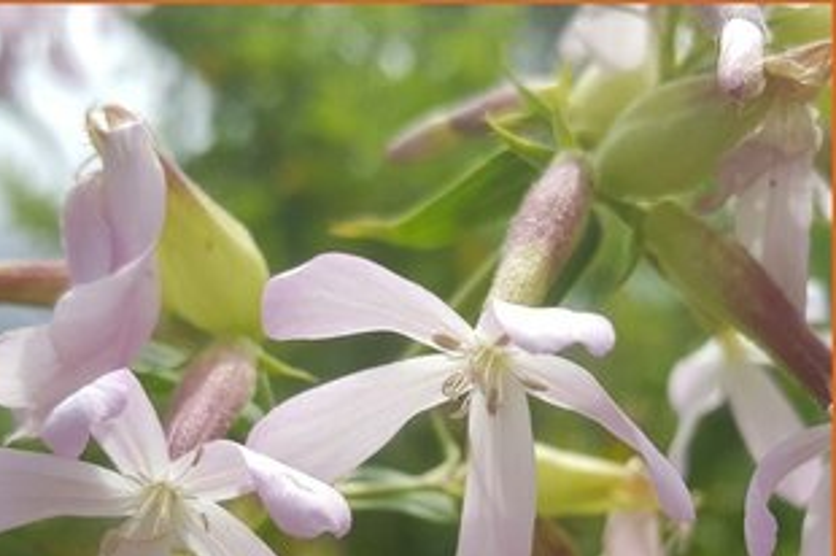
need width of the green sepal tube @ (209, 263)
Use mm. No need to be exact. Reply in plain English. The span of the green sepal tube @ (209, 263) from edge to edge is 6 mm.
